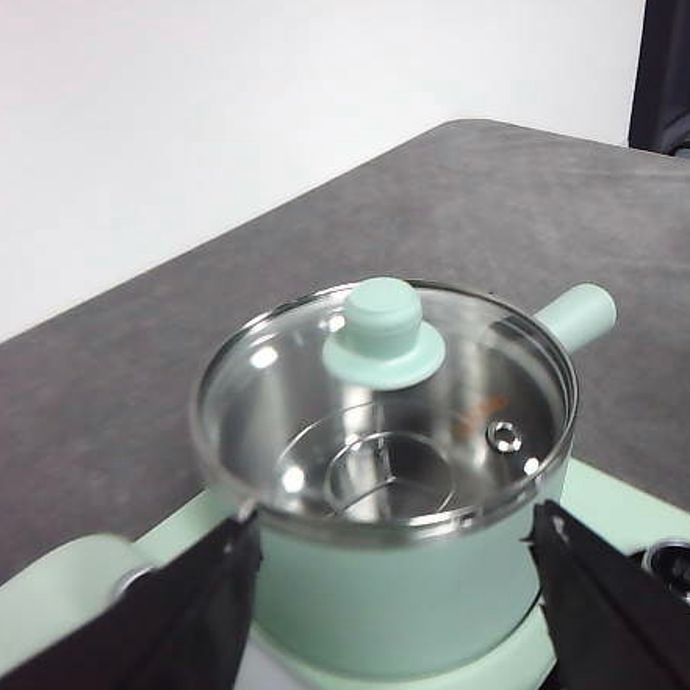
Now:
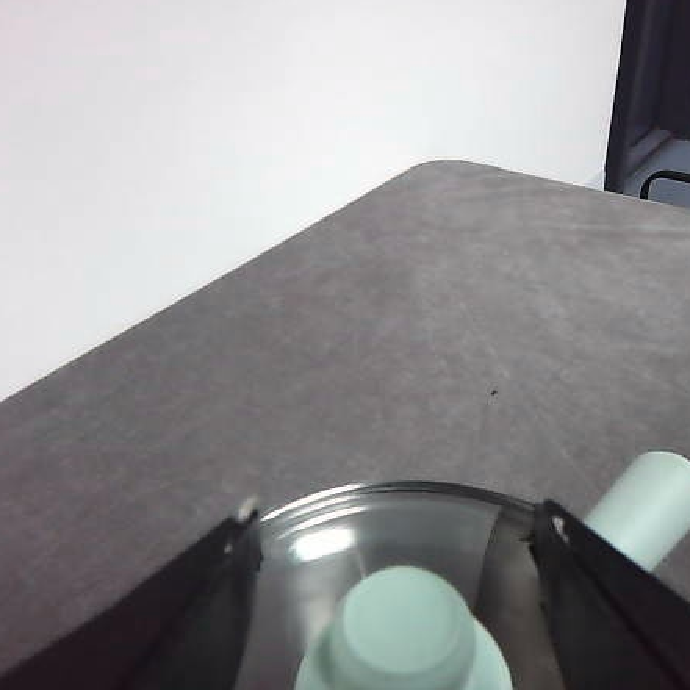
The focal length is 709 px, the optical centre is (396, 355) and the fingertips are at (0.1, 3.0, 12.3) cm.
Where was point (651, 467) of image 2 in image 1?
[579, 293]
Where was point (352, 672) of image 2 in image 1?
[354, 319]
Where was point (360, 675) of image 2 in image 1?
[357, 316]
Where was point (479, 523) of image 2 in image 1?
[447, 308]
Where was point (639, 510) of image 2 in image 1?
[563, 315]
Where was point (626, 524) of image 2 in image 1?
[554, 322]
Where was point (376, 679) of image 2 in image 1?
[365, 315]
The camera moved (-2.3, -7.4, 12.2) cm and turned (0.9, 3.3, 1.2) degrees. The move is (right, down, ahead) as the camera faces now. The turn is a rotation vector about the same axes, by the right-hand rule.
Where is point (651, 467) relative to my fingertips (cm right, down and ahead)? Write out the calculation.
In image 1: (579, 293)
Lens distortion: small
With the camera's turn undone = (579, 293) rotated by (-0.9, -3.3, -1.2) degrees = (535, 302)
Disparity in y = 302 − 467 = -165 px
Pixels from centre = 302 − 355 = -53 px
Depth = (focal length × move down − pixels from centre × move ahead) / disparity = (709 × (-7.4) − (-53) × 12.2) / (-165) = (-5246.6 − (-646.6)) / (-165) = -4600 / (-165) = 27.9 cm
Right of the camera = (x − centre x) × depth / focal length = (651 − 396) × 27.9 / 709 = 10.0 cm
Down from the camera = (y − centre y) × depth / focal length = (467 − 355) × 27.9 / 709 = 4.4 cm
Offset = (right, down, depth) − fingertips = (10.0, 4.4, 27.9) − (0.1, 3.0, 12.3) = (9.9, 1.4, 15.6) cm
If I closed now, would that point be between the fingertips? no
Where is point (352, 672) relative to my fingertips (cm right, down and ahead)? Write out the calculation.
In image 1: (354, 319)
Lens distortion: small
With the camera's turn undone = (354, 319) rotated by (-0.9, -3.3, -1.2) degrees = (312, 331)
Disparity in y = 331 − 672 = -341 px
Pixels from centre = 331 − 355 = -24 px
Depth = (focal length × move down − pixels from centre × move ahead) / disparity = (709 × (-7.4) − (-24) × 12.2) / (-341) = (-5246.6 − (-292.8)) / (-341) = -4953.8 / (-341) = 14.5 cm
Right of the camera = (x − centre x) × depth / focal length = (352 − 396) × 14.5 / 709 = -0.9 cm
Down from the camera = (y − centre y) × depth / focal length = (672 − 355) × 14.5 / 709 = 6.5 cm
Offset = (right, down, depth) − fingertips = (-0.9, 6.5, 14.5) − (0.1, 3.0, 12.3) = (-1.0, 3.5, 2.2) cm
If I closed now, would that point be between the fingertips? no
